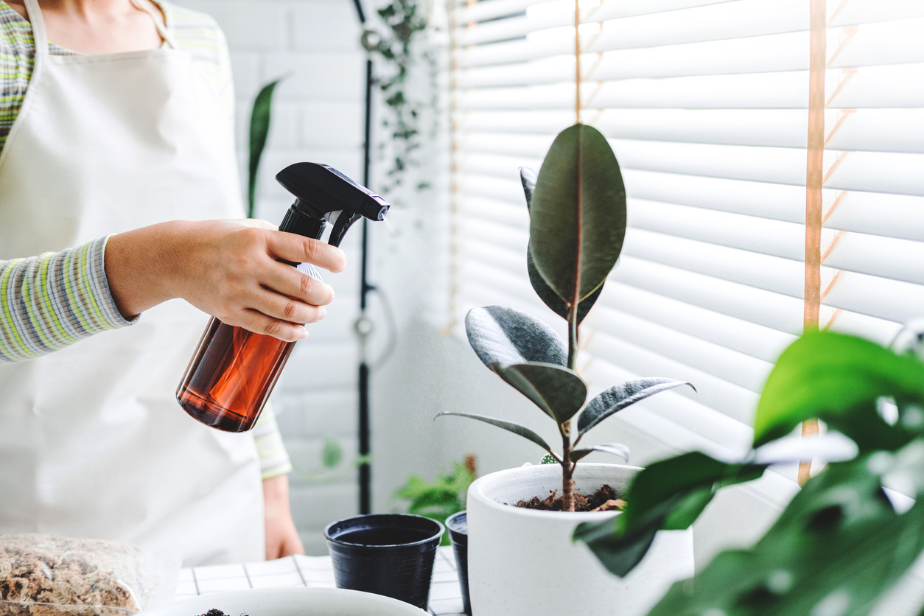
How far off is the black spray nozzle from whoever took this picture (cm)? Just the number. 90.8
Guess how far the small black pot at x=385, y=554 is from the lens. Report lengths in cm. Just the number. 97.6
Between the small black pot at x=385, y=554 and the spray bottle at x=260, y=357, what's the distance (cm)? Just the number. 20.0
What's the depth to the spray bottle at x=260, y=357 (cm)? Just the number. 98.3
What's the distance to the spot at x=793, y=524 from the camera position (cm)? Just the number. 54.5
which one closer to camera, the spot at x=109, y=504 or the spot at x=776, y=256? spot at x=776, y=256
